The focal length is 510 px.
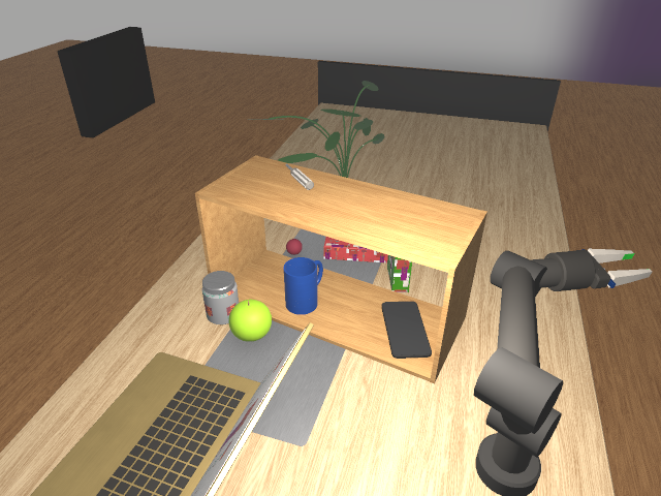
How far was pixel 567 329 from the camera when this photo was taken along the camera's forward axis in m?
1.04

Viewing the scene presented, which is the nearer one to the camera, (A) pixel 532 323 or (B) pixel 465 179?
(A) pixel 532 323

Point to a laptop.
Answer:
(168, 431)

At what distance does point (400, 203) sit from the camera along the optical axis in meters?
0.95

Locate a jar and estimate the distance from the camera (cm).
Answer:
[219, 296], 100.0 cm

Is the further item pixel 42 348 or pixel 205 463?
pixel 42 348

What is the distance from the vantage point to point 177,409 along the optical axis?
85.5cm

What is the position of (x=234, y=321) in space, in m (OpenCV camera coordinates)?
(-0.181, 0.140, 0.967)

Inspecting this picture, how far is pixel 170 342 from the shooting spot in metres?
1.00

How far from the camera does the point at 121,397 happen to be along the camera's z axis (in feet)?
2.88

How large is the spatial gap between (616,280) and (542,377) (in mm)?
472

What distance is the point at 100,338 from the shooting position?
6.432 feet

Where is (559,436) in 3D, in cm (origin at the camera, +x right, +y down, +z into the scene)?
(37.3, 30.7, 83.3)

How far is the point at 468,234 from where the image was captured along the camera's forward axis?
33.92 inches

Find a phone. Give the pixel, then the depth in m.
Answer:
(405, 330), 1.012 m

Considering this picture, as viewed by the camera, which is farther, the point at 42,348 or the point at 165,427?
the point at 42,348

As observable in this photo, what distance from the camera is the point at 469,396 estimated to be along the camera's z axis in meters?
0.90

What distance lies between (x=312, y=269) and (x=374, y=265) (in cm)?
21.4

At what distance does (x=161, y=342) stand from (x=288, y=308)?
0.26 m

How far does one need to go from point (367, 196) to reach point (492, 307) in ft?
1.25

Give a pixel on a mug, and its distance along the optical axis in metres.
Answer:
(304, 286), 1.019 metres
